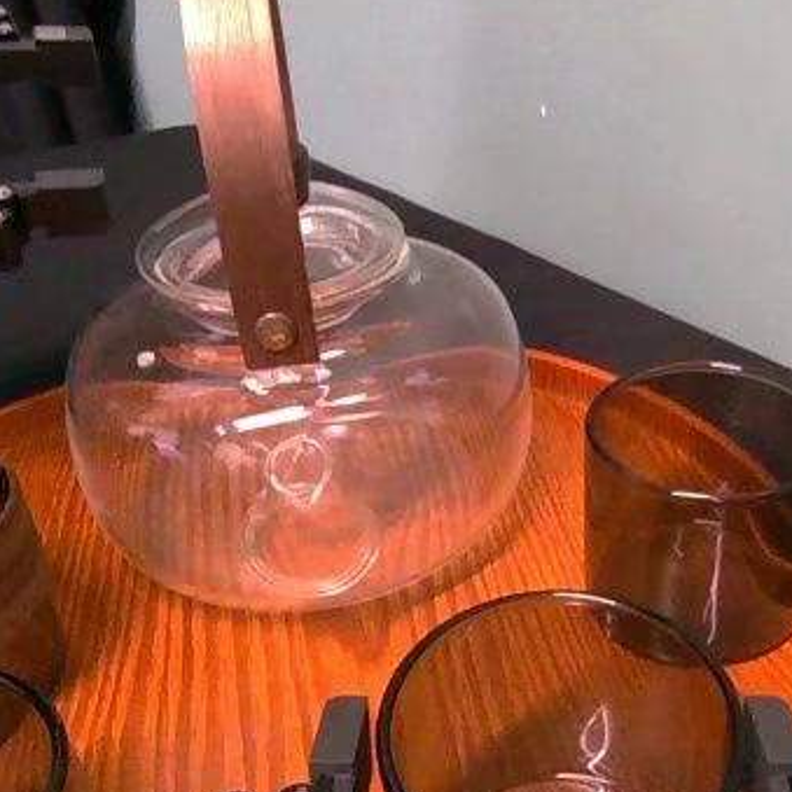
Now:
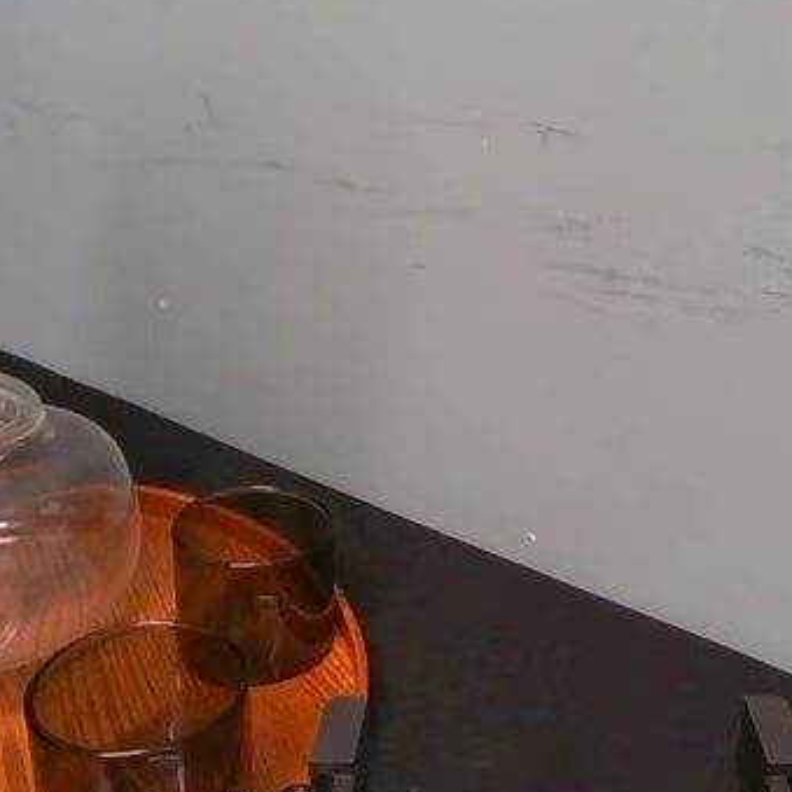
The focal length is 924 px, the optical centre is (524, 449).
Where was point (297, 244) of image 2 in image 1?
[739, 4]
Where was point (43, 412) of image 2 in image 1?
[406, 246]
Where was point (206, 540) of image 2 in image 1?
[635, 447]
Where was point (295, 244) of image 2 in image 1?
[736, 4]
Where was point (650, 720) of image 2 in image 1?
out of view
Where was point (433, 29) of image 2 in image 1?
out of view
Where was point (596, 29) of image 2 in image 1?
out of view
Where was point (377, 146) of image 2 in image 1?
out of view
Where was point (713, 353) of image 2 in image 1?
out of view
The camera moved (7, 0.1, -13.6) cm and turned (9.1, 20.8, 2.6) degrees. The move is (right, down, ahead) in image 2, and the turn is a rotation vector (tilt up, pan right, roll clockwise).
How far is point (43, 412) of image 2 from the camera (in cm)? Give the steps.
In image 1: (406, 246)
Lens distortion: small
Without the rotation = (406, 246) rotated by (-9.1, -20.8, -2.6) degrees = (31, 396)
Parallax in y = 396 - 412 = -16 px
Pixels from centre = 396 - 449 = -53 px
Depth = (focal length · move down - pixels from centre · move ahead) / parallax = (924 · 0.1 - (-53) · (-13.6)) / (-16) = (92.4 - 720.8) / (-16) = -628.4 / (-16) = 39.3 cm
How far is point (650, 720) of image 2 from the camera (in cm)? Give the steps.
In image 1: out of view, so can't triangulate
Estimated depth ≈ 38.8 cm
